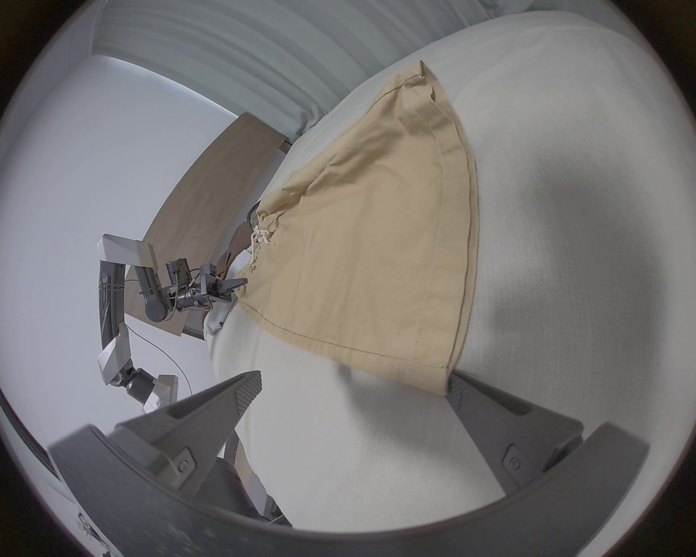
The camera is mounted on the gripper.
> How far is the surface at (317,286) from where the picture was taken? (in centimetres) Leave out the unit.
19.0
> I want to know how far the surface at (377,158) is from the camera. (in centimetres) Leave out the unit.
18.1
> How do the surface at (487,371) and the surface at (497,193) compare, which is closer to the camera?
surface at (487,371)
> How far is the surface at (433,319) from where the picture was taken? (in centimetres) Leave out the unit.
9.7
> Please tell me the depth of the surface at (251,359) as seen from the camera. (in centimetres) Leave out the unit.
25.1
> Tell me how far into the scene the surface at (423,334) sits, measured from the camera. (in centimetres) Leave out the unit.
9.8
